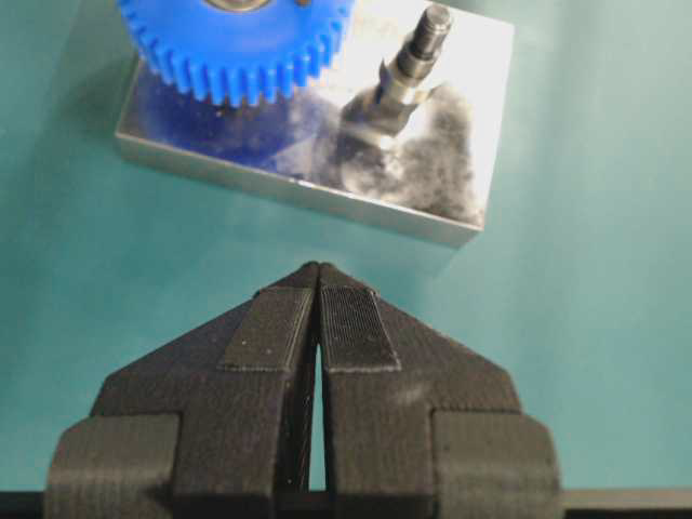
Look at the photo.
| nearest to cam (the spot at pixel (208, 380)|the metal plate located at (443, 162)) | The spot at pixel (208, 380). |
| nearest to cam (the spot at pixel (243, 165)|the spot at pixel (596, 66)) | The spot at pixel (243, 165). |
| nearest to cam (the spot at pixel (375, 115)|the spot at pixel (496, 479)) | The spot at pixel (496, 479). |
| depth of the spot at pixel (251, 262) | 11 in. |
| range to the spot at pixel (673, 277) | 12 in. |
